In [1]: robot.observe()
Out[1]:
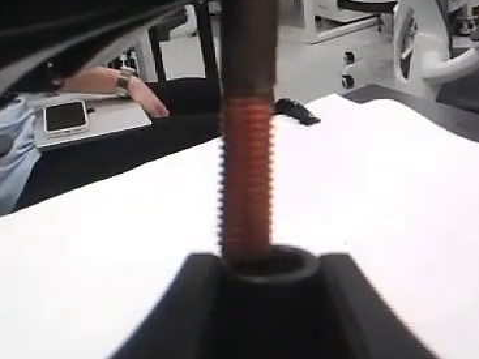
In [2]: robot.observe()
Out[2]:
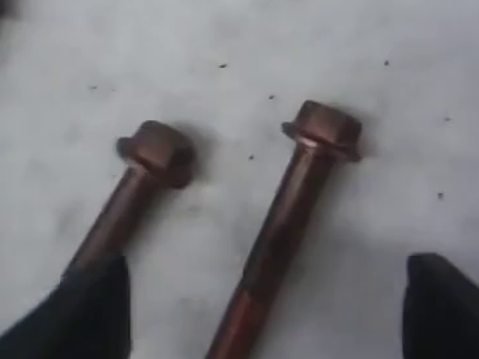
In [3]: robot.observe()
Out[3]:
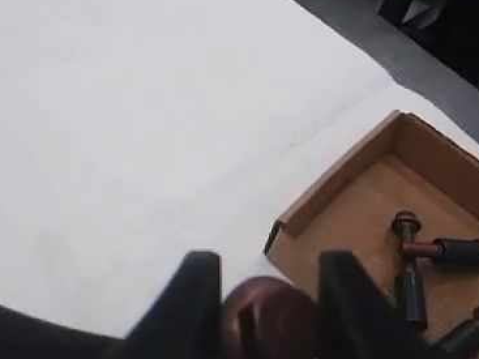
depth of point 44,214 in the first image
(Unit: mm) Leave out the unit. 663
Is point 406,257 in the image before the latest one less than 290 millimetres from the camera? yep
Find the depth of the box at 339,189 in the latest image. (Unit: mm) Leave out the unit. 460
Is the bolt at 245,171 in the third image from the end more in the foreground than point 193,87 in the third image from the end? yep
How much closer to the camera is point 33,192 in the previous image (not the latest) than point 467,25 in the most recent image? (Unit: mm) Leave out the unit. 1447
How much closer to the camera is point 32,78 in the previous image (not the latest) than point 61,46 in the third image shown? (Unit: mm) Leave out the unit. 319
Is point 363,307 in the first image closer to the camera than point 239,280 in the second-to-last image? yep
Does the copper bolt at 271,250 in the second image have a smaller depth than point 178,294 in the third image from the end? nope
